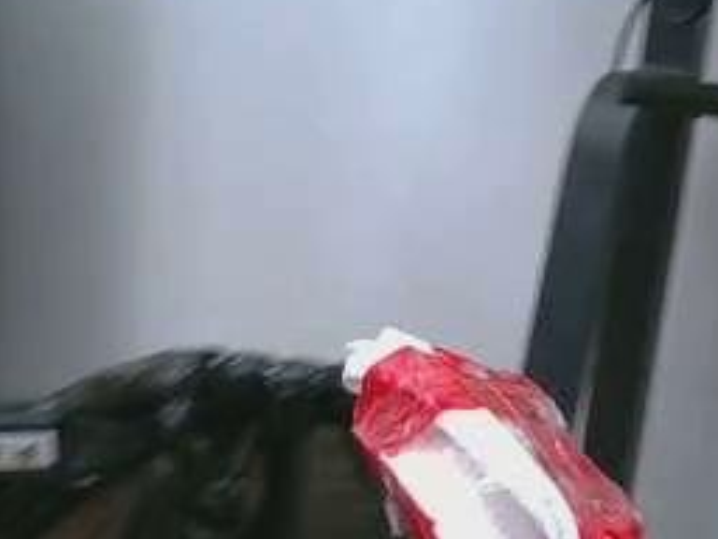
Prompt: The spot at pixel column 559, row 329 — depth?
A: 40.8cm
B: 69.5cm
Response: B

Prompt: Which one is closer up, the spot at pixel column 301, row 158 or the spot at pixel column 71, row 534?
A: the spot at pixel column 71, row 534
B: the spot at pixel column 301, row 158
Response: A

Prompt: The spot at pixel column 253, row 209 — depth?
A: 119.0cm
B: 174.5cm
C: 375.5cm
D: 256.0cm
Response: A

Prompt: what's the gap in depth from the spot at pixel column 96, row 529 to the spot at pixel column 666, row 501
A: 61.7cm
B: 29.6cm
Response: A

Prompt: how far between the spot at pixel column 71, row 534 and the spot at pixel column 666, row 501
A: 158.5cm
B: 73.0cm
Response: B

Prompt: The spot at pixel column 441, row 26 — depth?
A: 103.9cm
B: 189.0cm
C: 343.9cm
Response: A

